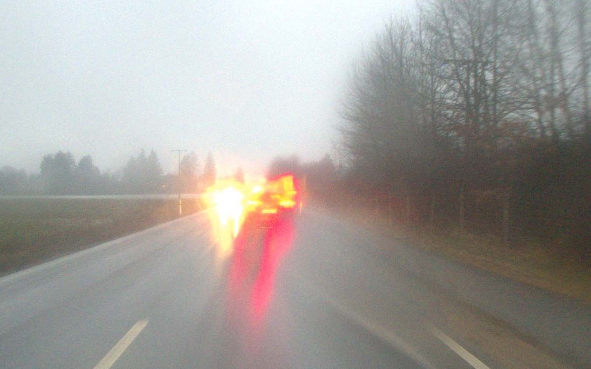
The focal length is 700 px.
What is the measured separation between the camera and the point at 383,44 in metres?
42.4

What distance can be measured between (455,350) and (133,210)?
56633 millimetres

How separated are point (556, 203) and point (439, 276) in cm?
1061

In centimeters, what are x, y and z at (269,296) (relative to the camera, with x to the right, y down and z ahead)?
(-87, 354, 2324)

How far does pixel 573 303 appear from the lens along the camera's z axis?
12.6 meters

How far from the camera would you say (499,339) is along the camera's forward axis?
8115mm

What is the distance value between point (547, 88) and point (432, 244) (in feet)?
20.1

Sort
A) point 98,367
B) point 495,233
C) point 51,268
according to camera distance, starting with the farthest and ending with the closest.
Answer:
point 495,233 > point 51,268 > point 98,367

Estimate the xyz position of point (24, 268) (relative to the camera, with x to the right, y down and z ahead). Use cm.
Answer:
(-598, 178, 1526)

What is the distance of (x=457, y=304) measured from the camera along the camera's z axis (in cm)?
1073

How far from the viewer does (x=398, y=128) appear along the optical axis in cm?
3831

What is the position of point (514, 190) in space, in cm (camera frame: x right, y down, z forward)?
(751, 20, 2412)

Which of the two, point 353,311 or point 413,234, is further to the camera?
point 413,234

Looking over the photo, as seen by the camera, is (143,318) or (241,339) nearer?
(241,339)

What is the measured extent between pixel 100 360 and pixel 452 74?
24004mm

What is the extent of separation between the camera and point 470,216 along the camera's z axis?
2877cm

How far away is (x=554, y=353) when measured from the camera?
774 centimetres

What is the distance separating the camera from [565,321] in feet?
32.0

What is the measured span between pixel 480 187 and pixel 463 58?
4.56 metres

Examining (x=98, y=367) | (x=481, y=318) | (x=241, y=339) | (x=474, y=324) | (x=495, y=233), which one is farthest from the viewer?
(x=495, y=233)

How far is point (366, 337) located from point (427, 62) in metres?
26.6

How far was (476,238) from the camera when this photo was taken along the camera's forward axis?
26686mm

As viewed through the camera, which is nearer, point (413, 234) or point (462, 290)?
point (462, 290)
